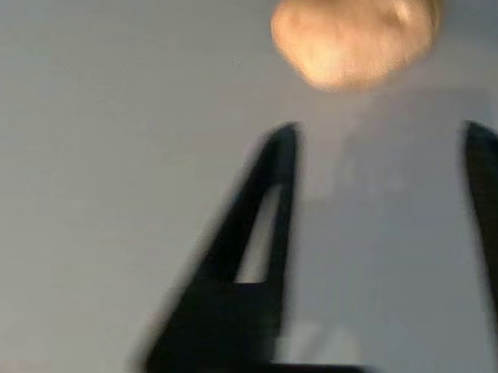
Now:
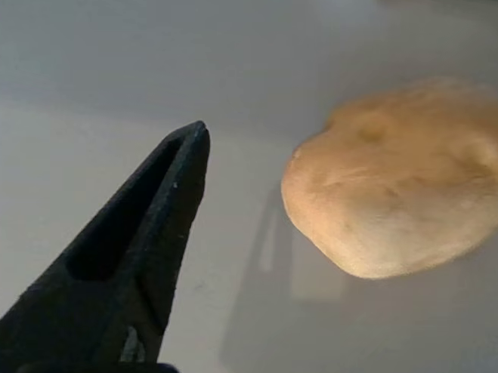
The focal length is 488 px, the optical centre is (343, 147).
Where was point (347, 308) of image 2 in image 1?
[309, 105]
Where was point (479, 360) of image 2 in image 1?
[384, 139]
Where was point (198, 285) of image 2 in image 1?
[214, 86]
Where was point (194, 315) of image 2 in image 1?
[212, 104]
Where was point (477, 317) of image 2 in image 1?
[388, 116]
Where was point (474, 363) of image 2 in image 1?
[381, 140]
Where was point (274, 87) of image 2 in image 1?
out of view
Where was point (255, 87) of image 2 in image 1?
out of view
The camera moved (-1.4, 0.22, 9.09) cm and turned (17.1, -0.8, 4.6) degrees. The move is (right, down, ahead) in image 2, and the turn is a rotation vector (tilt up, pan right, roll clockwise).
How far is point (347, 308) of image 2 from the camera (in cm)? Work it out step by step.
Match in image 1: (309, 105)
Lens distortion: small
With the camera's turn undone = (309, 105) rotated by (-17.1, 0.8, -4.6) degrees = (318, 255)
Parallax in y = 255 - 308 = -53 px
Pixels from centre = 255 - 147 = 108 px
Depth = (focal length * move down - pixels from centre * move ahead) / parallax = (488 * 0.22 - 108 * 9.09) / (-53) = (107.36 - 981.72) / (-53) = -874.36 / (-53) = 16.5 cm
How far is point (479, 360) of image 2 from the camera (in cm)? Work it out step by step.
Match in image 1: (384, 139)
Lens distortion: small
With the camera's turn undone = (384, 139) rotated by (-17.1, 0.8, -4.6) degrees = (398, 285)
Parallax in x = 398 - 479 = -81 px
Pixels from centre = 398 - 343 = 55 px
Depth = (focal length * move right - pixels from centre * move ahead) / parallax = (488 * (-1.4) - 55 * 9.09) / (-81) = (-683.2 - 499.95) / (-81) = -1183.15 / (-81) = 14.6 cm
